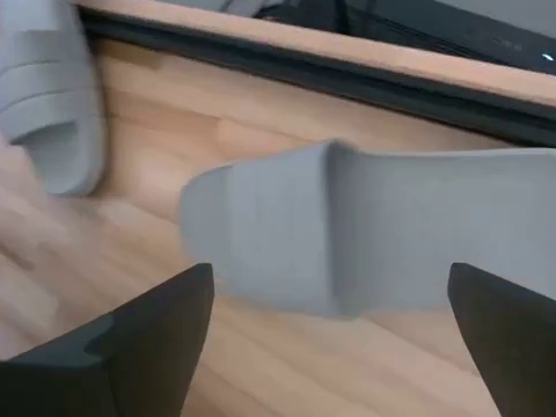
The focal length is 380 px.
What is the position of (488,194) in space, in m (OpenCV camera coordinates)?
(0.116, -0.008, 0.201)

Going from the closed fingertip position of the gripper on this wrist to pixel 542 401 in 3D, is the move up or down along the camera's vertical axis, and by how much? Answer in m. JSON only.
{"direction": "down", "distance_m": 0.019}

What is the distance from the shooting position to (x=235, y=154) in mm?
297

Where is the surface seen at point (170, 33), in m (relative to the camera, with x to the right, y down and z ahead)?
(-0.090, -0.148, 0.324)

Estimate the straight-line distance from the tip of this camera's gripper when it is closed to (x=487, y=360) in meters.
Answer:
0.043

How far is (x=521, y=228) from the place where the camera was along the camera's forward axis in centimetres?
18.6

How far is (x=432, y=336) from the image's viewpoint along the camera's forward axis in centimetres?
22.5

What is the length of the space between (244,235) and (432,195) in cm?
11.4

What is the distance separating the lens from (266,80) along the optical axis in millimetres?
287

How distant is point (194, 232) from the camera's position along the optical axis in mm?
286

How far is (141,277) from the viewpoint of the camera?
33.4cm

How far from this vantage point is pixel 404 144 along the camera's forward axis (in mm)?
238

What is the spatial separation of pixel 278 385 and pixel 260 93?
0.708ft

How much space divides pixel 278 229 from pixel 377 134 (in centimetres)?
9.5

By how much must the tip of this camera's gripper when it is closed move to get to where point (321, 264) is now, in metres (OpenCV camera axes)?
(0.007, 0.011, 0.095)

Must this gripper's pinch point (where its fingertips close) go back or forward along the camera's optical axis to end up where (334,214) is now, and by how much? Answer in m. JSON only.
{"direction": "forward", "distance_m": 0.097}

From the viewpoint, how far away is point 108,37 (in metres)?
0.364

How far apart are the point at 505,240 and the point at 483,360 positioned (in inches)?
4.81

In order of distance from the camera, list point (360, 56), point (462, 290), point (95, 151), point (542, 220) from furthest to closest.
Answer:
1. point (95, 151)
2. point (360, 56)
3. point (542, 220)
4. point (462, 290)

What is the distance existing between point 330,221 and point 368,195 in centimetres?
3.8

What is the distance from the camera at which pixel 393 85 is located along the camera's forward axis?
0.235 m

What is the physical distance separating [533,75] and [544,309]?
185 millimetres

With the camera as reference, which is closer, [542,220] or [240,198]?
[542,220]

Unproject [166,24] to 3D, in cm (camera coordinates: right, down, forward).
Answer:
(-9.4, -15.6, 32.6)

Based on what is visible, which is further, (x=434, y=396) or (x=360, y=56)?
(x=360, y=56)

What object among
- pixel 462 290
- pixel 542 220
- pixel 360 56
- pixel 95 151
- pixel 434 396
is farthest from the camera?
pixel 95 151

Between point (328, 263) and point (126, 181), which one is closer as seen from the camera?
point (328, 263)
